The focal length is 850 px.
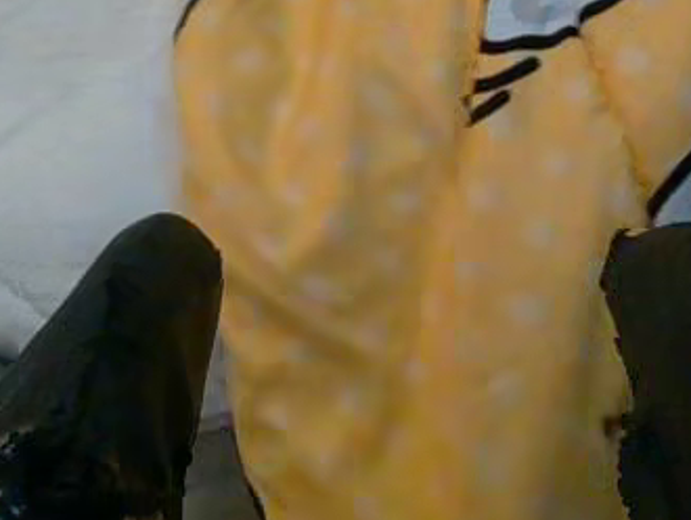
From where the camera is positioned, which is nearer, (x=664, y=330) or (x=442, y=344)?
(x=664, y=330)

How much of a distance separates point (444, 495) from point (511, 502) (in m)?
0.024

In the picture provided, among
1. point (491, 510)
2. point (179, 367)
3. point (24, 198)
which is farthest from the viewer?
point (24, 198)

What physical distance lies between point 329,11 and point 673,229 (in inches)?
10.88

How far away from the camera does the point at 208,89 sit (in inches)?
13.85

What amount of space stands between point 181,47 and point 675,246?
0.309 metres

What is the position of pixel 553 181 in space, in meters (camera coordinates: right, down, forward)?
(0.077, -0.029, 0.311)

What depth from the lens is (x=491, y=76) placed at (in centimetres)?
31.7

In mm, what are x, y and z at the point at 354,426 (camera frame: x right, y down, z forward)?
(3, 62, 326)

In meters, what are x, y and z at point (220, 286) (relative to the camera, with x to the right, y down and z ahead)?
(-0.016, 0.003, 0.108)

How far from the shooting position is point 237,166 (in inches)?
13.32

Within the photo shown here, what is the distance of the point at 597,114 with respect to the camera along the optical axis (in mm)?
304

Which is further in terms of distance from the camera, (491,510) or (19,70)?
(19,70)

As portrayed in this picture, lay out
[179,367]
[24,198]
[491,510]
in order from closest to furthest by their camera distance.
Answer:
[179,367] < [491,510] < [24,198]

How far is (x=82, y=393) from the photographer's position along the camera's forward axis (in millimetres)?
69

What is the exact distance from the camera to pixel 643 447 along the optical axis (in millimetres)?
92

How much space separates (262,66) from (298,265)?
3.46 inches

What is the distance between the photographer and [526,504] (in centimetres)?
29.4

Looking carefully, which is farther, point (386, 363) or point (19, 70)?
point (19, 70)

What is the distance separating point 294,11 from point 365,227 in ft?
0.348

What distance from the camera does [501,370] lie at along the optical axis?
30.4 cm

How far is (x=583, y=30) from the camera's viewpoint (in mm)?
310

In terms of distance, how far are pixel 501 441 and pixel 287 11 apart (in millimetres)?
199
